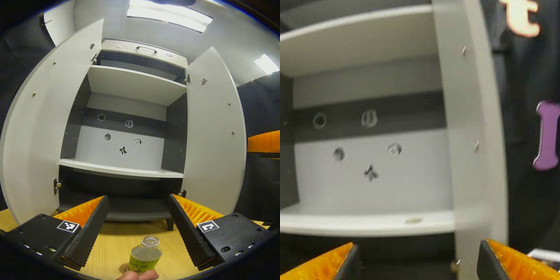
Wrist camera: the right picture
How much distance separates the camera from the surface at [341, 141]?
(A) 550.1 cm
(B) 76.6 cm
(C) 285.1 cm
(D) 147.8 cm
(B)

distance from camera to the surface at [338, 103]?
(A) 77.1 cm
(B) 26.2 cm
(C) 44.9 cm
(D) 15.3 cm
(A)

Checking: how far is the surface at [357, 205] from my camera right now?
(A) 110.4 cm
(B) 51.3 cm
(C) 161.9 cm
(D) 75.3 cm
(D)

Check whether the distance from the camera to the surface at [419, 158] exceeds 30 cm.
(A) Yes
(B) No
(A)

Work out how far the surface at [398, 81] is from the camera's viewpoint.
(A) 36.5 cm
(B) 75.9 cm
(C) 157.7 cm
(B)

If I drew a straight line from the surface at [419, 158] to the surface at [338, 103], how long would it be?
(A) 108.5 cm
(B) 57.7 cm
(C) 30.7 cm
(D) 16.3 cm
(C)

